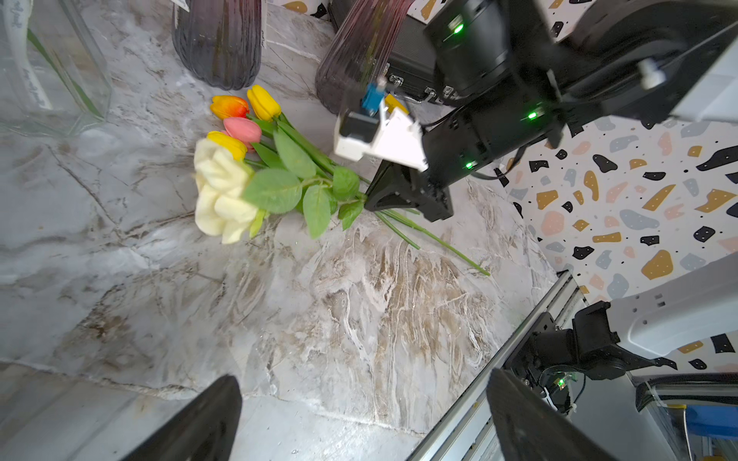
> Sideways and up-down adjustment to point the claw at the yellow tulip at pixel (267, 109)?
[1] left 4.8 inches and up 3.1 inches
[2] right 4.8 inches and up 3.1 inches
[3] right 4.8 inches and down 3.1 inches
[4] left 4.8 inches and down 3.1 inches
1
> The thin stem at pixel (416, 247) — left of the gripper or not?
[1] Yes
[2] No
2
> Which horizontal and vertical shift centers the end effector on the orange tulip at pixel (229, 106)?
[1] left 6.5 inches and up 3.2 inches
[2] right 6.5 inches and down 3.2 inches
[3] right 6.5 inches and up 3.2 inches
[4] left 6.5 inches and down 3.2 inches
1
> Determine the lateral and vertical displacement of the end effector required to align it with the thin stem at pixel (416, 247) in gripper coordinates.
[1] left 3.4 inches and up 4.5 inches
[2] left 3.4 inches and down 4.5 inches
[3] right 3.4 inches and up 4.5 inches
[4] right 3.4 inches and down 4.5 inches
4
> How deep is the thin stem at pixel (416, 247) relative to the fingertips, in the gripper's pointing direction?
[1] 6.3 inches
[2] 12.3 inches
2
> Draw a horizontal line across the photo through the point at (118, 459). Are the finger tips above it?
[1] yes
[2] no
1
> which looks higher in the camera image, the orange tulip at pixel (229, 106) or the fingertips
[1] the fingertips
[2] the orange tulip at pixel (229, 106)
2
